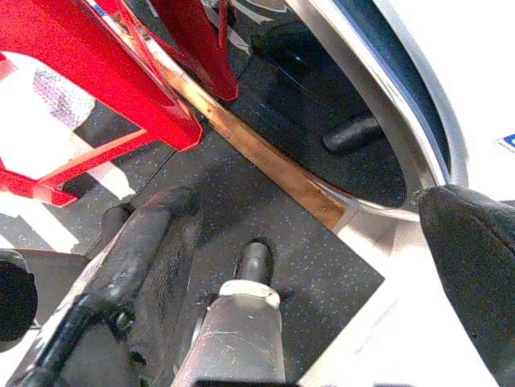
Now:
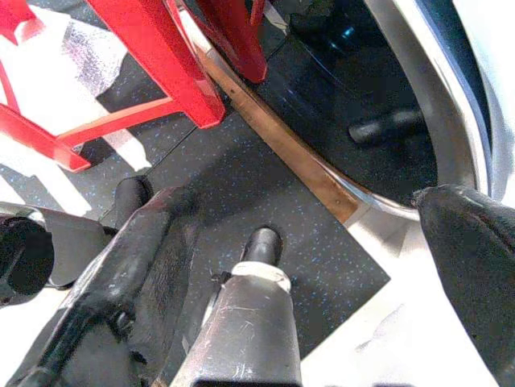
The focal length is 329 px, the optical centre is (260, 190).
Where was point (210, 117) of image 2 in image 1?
[188, 139]
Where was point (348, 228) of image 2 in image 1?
[337, 233]
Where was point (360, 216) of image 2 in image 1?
[348, 220]
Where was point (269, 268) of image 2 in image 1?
[256, 285]
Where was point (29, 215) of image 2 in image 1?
[9, 259]
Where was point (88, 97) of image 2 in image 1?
[66, 131]
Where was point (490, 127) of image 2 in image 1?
[441, 124]
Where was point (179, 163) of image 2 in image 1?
[163, 187]
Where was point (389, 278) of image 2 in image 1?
[383, 278]
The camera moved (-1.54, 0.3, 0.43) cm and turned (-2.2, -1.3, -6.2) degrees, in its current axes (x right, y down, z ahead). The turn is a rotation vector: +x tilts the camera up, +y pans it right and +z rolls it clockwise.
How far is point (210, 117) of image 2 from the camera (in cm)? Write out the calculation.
Same point in image 1: (188, 139)
Lens distortion: small
With the camera's turn undone = (188, 139) rotated by (2.2, 1.3, 6.2) degrees = (202, 119)
Shift in x = 202 - 210 = -8 px, too small to triangulate
Depth by eye ≈ 57.9 cm
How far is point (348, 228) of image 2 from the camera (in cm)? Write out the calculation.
Same point in image 1: (337, 233)
Lens distortion: small
With the camera's turn undone = (337, 233) rotated by (2.2, 1.3, 6.2) degrees = (340, 229)
Shift in x = 340 - 348 = -8 px, too small to triangulate
Depth by eye ≈ 72.7 cm
